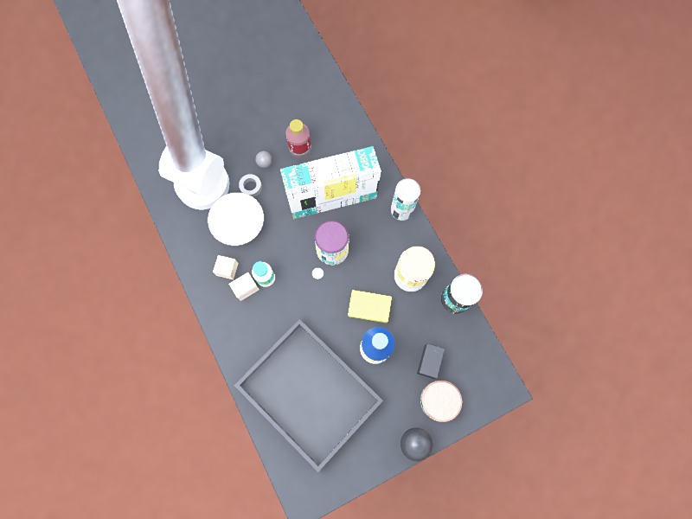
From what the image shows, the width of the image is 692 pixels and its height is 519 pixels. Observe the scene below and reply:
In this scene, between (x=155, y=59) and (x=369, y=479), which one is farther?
(x=369, y=479)

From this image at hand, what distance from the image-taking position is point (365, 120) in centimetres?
134.4

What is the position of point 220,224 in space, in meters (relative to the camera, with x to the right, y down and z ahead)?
(-0.294, -0.082, 1.262)

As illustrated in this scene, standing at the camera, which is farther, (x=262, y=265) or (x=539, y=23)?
(x=539, y=23)

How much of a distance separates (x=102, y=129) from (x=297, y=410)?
1.64 metres

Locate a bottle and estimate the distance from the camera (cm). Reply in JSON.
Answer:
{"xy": [376, 345], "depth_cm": 103.3}

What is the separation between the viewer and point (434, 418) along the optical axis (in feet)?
3.72

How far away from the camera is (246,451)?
75.60 inches

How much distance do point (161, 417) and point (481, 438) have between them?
3.778 ft

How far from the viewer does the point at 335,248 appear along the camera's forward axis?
3.761 feet

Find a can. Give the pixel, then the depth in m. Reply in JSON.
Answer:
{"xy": [441, 400], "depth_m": 1.142}

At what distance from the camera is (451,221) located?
2.14 meters

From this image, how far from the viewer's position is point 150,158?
4.313 feet

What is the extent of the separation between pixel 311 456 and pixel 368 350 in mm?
273

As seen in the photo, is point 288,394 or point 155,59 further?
point 288,394

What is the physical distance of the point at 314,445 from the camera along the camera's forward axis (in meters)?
1.15

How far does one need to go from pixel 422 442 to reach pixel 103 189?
168.7 centimetres

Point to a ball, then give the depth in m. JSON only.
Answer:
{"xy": [416, 445], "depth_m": 1.090}

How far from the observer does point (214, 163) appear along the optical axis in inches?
45.95

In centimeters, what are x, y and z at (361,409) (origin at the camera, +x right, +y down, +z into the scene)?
(3.3, 32.4, 116.7)
